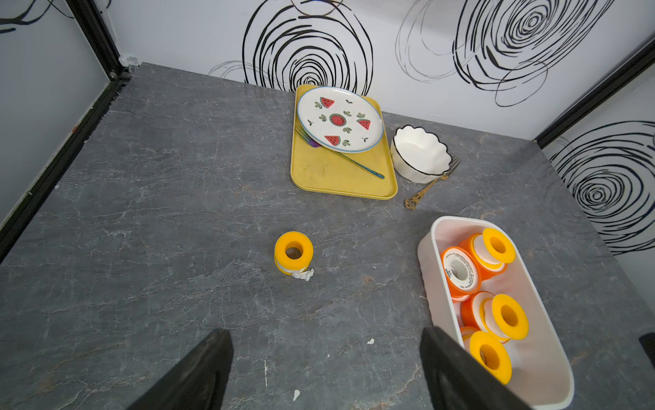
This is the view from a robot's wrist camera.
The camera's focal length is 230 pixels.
What's the left-right separation from the fingertips to the orange sealing tape spool at (462, 278)? Answer in a sentence.
That's 21.5 cm to the right.
Where does the yellow-topped spool at (294, 248) sit laterally compared with the fingertips? Tell me briefly.
5.0 cm to the left.
Determine if the gold fork at (412, 201) is positioned left of the end effector. Return a boolean.
False
How do I get my jaws over to the white storage box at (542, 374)? Need all three directions. Answer in a sentence.
The white storage box is 30.6 cm to the right, 25.3 cm down and 12.4 cm forward.
How far must I push the gripper forward so the fingertips line up with the gold fork at (412, 201)? Answer in a sentence.
I'd say 36.7 cm.
